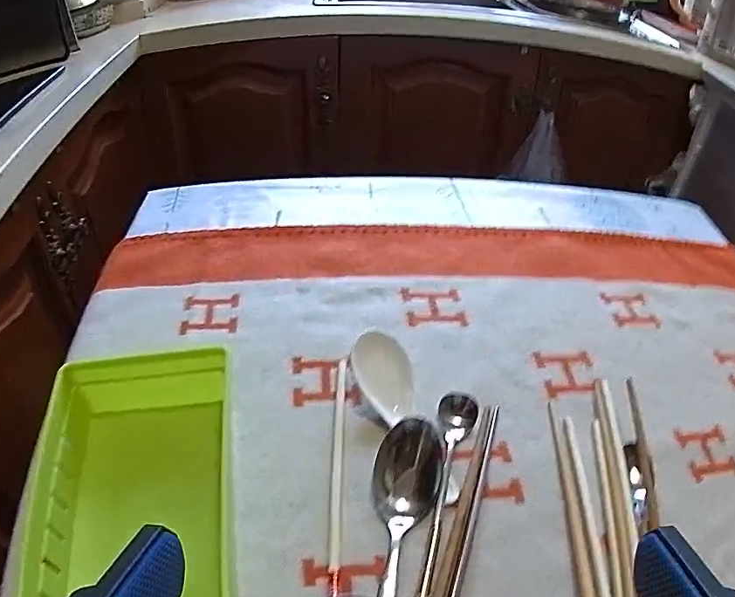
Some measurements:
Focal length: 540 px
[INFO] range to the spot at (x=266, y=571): 0.262 m
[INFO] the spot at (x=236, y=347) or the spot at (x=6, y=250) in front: the spot at (x=236, y=347)
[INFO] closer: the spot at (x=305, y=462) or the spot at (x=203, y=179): the spot at (x=305, y=462)
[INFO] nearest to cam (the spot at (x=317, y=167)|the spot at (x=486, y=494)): the spot at (x=486, y=494)
